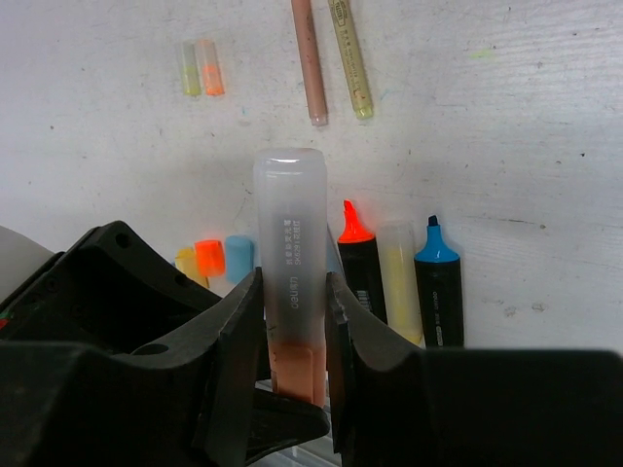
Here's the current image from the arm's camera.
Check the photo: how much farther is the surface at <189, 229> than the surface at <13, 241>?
0.208 meters.
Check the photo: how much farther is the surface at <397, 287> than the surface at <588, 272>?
0.047 meters.
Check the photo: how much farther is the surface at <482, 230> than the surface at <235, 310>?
0.122 meters.
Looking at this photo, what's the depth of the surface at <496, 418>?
0.031 meters.
